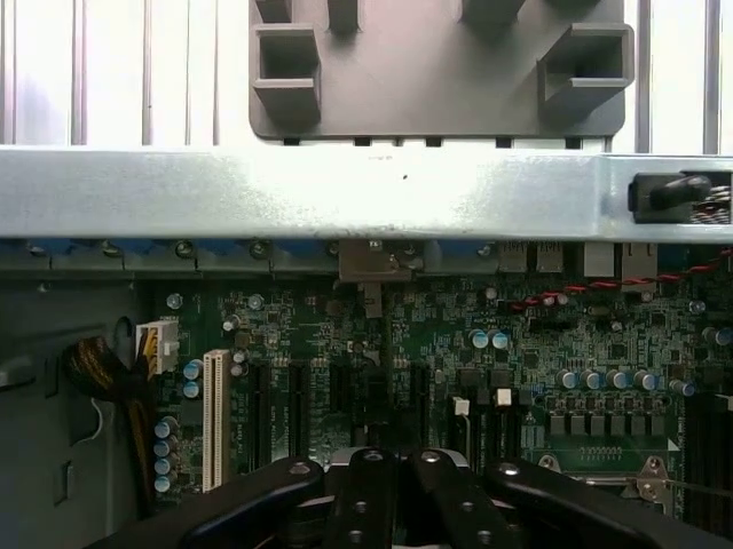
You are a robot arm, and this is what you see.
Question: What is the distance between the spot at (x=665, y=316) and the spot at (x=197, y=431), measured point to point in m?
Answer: about 0.249 meters

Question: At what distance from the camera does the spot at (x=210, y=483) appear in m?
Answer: about 0.216 meters

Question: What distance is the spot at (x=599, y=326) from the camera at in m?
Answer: about 0.231 meters

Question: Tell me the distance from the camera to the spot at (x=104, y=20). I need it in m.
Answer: about 0.245 meters

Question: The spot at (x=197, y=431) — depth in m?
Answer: about 0.228 meters

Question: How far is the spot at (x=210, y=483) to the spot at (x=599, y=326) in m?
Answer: about 0.210 meters

